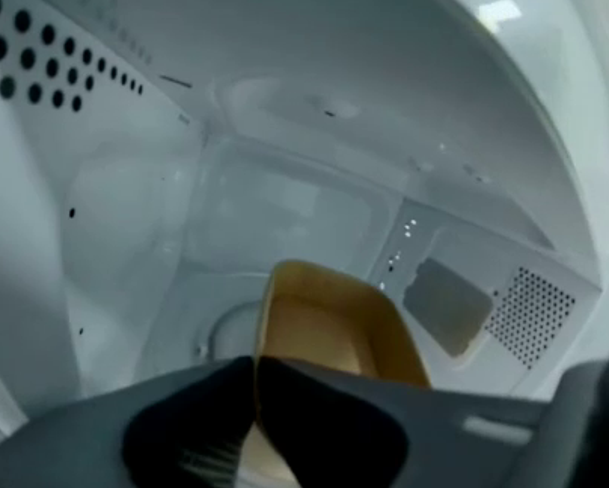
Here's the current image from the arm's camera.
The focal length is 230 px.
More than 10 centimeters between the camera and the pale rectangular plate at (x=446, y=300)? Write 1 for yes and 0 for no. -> 1
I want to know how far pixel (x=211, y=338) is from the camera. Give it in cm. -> 19.6
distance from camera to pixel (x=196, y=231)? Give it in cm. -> 28.8
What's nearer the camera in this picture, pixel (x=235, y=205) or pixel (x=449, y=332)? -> pixel (x=449, y=332)
